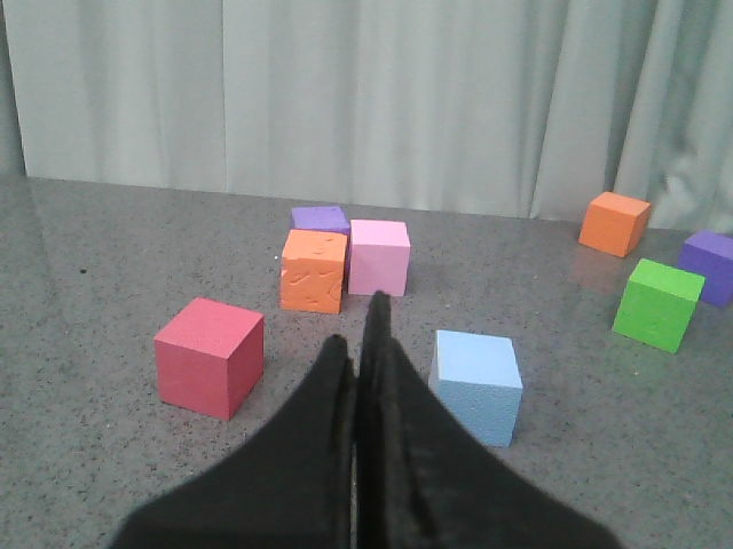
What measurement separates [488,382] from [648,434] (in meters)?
0.154

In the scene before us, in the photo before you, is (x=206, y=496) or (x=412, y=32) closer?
(x=206, y=496)

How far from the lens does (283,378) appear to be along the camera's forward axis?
0.473 meters

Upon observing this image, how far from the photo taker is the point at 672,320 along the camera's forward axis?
0.535 meters

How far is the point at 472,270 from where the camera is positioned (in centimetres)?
66.5

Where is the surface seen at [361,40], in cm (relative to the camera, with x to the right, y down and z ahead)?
(-0.8, -26.8, 72.2)

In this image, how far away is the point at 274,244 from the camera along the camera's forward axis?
687mm

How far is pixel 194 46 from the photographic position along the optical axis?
2.407 feet

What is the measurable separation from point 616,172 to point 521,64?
208 mm

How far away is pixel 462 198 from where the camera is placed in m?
0.811

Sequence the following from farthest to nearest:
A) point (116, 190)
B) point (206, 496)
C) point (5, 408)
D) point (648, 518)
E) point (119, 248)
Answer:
point (116, 190) → point (119, 248) → point (5, 408) → point (648, 518) → point (206, 496)

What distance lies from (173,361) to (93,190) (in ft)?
1.562

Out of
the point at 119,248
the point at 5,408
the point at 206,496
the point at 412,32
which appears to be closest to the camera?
the point at 206,496

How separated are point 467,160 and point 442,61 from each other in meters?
0.139

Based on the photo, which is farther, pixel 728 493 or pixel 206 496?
pixel 728 493

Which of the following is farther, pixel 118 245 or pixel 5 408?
pixel 118 245

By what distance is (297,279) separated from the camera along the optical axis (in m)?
0.544

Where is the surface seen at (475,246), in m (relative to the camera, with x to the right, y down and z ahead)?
(0.140, -0.004, 0.725)

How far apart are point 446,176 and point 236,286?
0.352 m

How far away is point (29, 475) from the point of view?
14.68 inches

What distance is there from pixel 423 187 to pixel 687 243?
1.106 ft

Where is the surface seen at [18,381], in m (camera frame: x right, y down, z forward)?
(-0.276, 0.105, 0.449)

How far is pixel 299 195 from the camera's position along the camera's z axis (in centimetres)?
81.9
